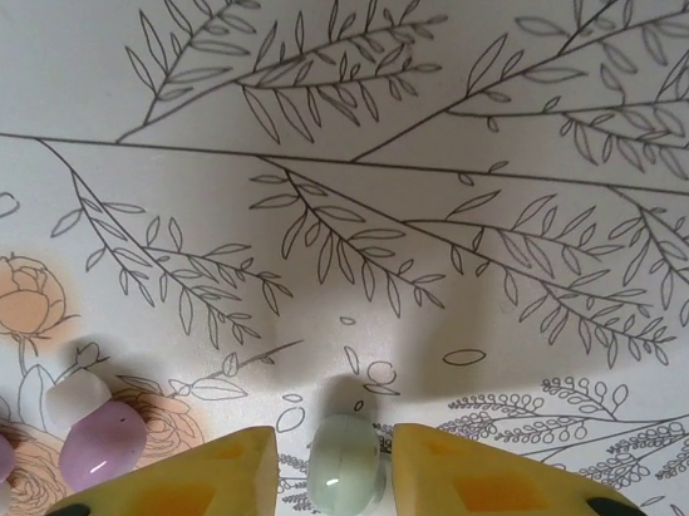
Please tell me the depth of the point at (170,308) as seen from the camera. In cm, please. 9.5 cm
Please tell me the depth of the floral-printed table at (462,275) as seen from the camera. In cm, please. 8.9 cm
Please tell me the depth of the point at (477,401) as seen from the camera. In cm, please. 10.1 cm
Please tell me the depth of the point at (345,229) as seen from the camera. In cm, please. 8.6 cm
Please tell me the depth of the point at (334,263) as seen from the camera. In cm, please. 8.9 cm
Please tell me the depth of the point at (592,68) as seen from the camera. In cm, please. 7.4 cm
what is distance of the point at (428,458) to the camera
In cm, please. 7.5 cm
